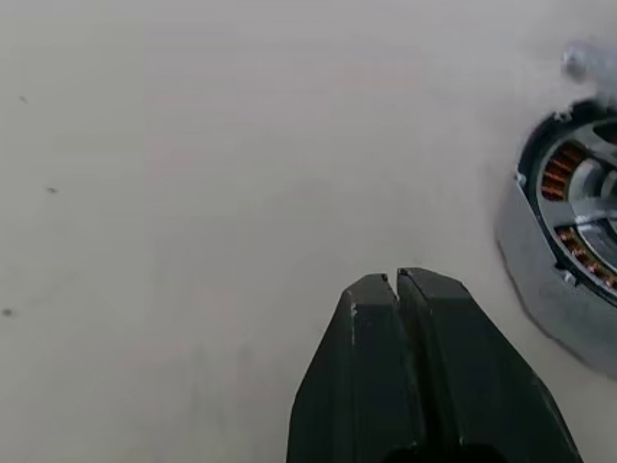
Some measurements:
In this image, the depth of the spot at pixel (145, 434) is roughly 13.3 centimeters.
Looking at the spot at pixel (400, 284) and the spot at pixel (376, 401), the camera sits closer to the spot at pixel (376, 401).
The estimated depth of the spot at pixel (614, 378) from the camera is 14.4 centimeters.
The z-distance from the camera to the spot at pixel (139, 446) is 13.1 centimeters.
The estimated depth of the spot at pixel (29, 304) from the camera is 15.6 centimeters.
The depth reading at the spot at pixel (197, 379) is 14.1 centimeters.
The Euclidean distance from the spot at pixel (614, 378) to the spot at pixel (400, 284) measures 8.9 centimeters.
